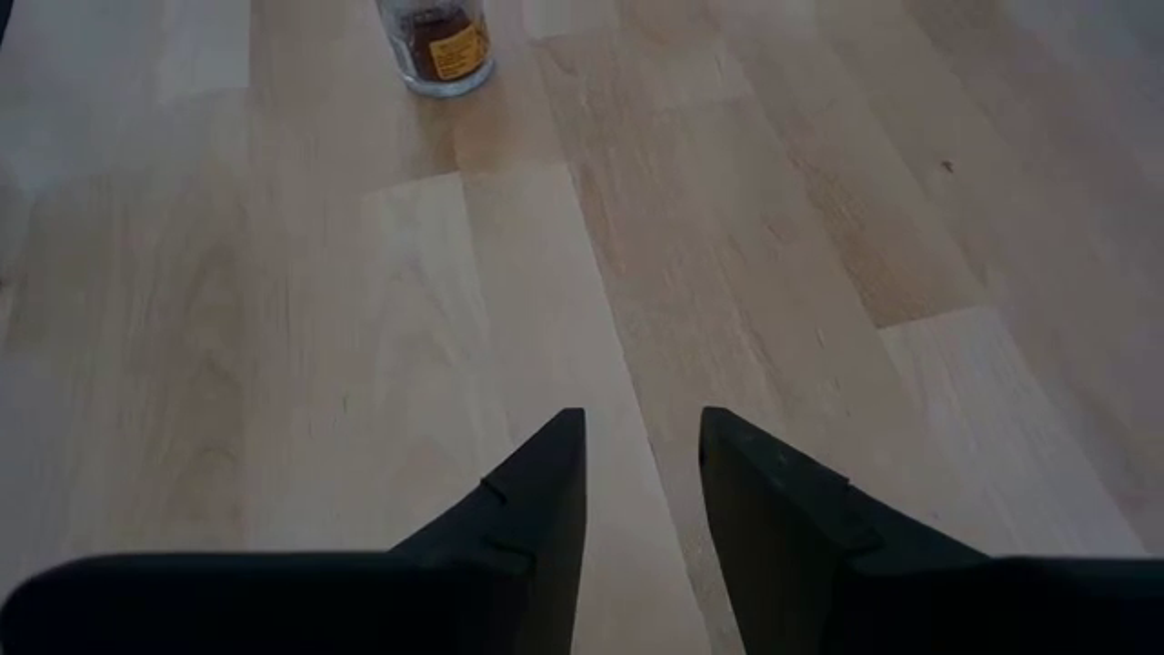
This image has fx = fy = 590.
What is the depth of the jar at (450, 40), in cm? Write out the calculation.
Real span ≈ 3.9 cm
Endpoints: (394, 52), (487, 33)
Apparent span = √((487 − 394)² + (52 − 33)²) = 95 px
Distance from the camera = focal length × real span / apparent span = 590 × 3.9 / 95 = 24.2 cm
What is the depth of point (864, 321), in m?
0.20
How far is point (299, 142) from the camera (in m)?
0.25
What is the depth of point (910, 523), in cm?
6.4
